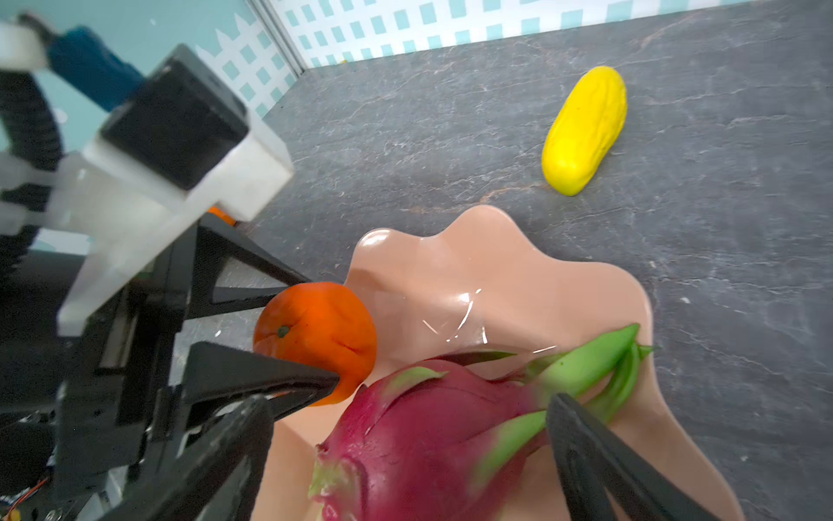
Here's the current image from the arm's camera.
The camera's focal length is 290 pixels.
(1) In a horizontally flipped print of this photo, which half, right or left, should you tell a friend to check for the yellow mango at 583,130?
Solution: Left.
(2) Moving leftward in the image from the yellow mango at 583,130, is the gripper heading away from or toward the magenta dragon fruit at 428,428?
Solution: Toward.
